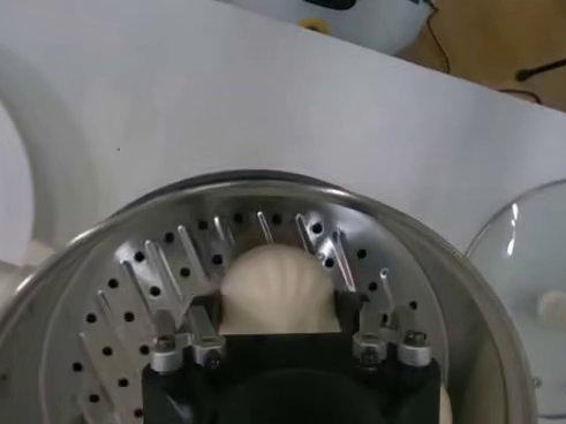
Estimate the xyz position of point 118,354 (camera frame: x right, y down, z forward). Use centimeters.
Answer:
(-10.9, 9.4, 24.5)

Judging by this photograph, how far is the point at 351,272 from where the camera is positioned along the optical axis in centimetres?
27.0

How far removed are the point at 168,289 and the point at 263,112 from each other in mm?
205

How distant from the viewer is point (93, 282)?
23.4 centimetres

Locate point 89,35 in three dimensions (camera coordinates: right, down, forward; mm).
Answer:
(-182, -166, 347)

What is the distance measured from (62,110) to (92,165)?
2.29 inches

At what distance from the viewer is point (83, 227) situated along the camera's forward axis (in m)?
0.37

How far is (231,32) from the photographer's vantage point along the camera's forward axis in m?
0.36

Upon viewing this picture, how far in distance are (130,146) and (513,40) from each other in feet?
3.69

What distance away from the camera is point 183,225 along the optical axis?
9.37 inches

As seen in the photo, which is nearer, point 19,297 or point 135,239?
point 19,297

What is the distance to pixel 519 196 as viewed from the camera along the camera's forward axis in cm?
42.3

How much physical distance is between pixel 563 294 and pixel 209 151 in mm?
430

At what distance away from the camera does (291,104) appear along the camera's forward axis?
1.241 ft

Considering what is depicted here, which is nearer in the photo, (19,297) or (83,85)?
(19,297)

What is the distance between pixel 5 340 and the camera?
0.592 feet

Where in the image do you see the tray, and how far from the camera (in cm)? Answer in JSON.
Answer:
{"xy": [130, 300], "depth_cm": 24.2}

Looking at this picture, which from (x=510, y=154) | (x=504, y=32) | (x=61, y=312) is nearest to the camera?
(x=61, y=312)
